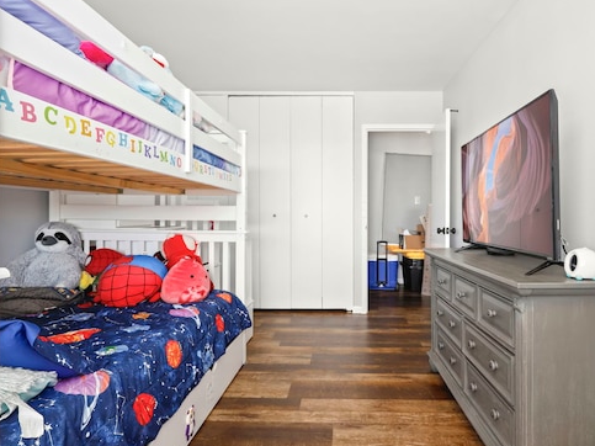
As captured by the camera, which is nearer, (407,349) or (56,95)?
(56,95)

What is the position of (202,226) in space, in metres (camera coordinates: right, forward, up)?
(-0.78, 3.60, -0.03)

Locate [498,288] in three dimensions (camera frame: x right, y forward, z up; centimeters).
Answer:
(75, 153, -25)

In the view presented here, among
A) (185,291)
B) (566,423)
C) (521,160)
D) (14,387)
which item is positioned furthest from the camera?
(185,291)

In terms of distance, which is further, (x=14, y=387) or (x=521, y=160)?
(x=521, y=160)

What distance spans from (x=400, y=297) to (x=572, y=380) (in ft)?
12.0

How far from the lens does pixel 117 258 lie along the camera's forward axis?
8.79 ft

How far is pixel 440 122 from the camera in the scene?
3851 mm

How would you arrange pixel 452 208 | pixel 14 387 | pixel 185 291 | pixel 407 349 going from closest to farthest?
pixel 14 387 → pixel 185 291 → pixel 407 349 → pixel 452 208

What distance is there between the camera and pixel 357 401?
7.18 feet

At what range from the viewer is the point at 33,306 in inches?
84.8

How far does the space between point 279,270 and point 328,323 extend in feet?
2.74

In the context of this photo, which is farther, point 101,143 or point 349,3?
point 349,3

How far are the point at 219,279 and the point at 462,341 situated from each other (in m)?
1.84

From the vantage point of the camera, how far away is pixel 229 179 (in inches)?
110

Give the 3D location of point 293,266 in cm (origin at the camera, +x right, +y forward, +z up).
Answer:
(-3, 436, -45)

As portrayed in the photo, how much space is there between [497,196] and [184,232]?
200cm

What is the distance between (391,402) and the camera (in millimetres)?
2160

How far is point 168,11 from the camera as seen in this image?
269 cm

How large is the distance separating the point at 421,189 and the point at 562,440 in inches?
192

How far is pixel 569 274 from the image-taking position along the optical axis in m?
1.36

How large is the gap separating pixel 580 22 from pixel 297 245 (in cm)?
309

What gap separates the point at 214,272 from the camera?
2999mm
